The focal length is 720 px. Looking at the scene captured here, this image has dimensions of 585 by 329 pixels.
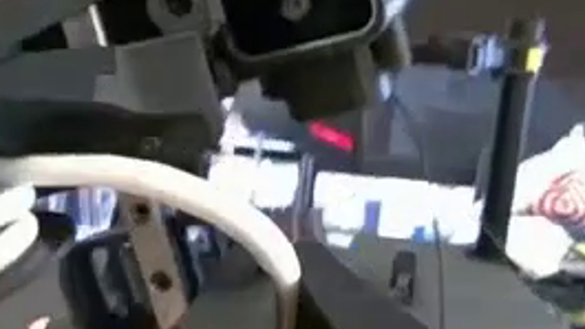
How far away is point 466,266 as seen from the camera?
1167 millimetres

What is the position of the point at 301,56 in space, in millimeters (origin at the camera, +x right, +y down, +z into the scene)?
(2, -30, 198)

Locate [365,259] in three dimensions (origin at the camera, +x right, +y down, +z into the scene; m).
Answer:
(0.104, 0.140, 1.083)

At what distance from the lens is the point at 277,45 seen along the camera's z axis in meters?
0.198

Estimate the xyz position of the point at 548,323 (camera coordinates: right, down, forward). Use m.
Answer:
(0.321, 0.201, 0.951)

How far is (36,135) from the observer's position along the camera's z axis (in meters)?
0.155

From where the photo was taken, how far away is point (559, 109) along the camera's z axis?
3.131 m

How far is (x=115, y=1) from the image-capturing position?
0.178 metres

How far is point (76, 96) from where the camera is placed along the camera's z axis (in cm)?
15.1

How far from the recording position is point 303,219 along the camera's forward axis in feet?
3.965

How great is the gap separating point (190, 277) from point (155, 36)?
2.70 inches

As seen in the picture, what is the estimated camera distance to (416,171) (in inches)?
128.80

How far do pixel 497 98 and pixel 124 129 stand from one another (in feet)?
3.624

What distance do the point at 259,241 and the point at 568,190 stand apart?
301.1cm

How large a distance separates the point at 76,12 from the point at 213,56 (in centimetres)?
5.1

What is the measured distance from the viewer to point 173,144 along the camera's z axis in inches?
7.23
